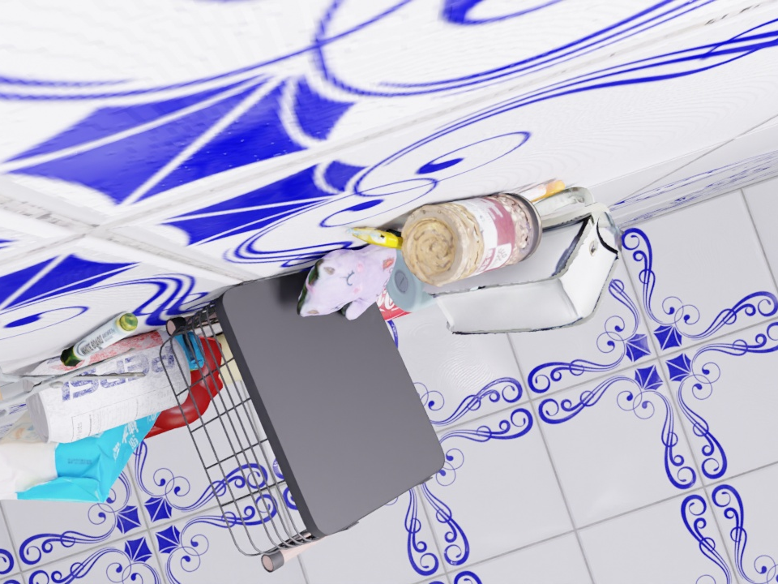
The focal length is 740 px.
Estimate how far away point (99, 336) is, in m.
0.58
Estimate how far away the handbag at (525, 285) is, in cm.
65.6
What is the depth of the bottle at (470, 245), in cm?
54.3
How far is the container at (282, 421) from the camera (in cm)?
66.0
